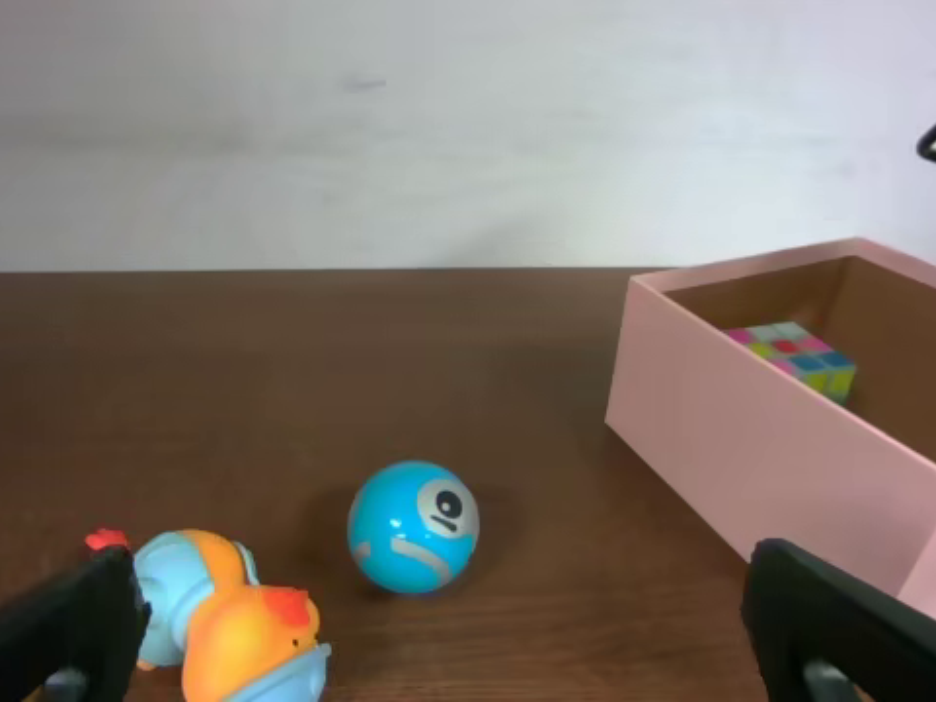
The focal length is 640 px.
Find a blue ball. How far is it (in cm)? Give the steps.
Position in the image: (412, 513)
Endpoints: (366, 574), (459, 481)
Size in the image = sqrt((459 - 366)^2 + (574 - 481)^2) = 132 px
Actual size ≈ 5.5 cm
Distance = focal length * actual size / size in the image = 640 * 5.5 / 132 = 26.7 cm
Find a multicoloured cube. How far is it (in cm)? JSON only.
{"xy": [784, 344], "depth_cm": 38.1}
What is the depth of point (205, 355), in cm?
47.4
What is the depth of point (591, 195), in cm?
59.4
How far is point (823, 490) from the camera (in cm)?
26.5
